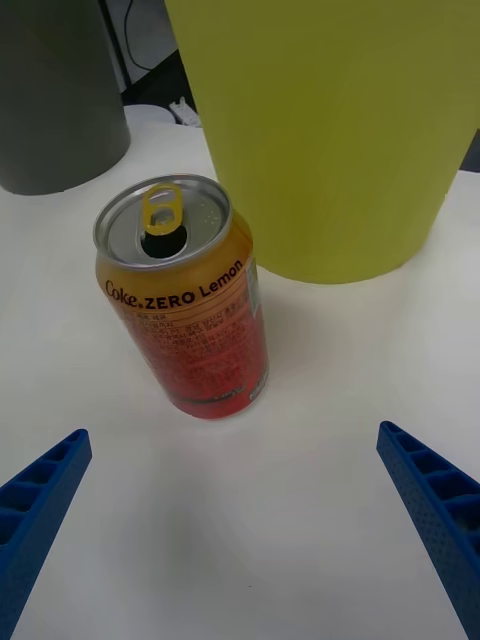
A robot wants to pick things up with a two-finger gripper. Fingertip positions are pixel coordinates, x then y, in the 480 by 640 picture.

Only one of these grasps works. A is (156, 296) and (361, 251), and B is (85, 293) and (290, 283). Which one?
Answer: B

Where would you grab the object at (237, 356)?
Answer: [[84, 308], [275, 244]]

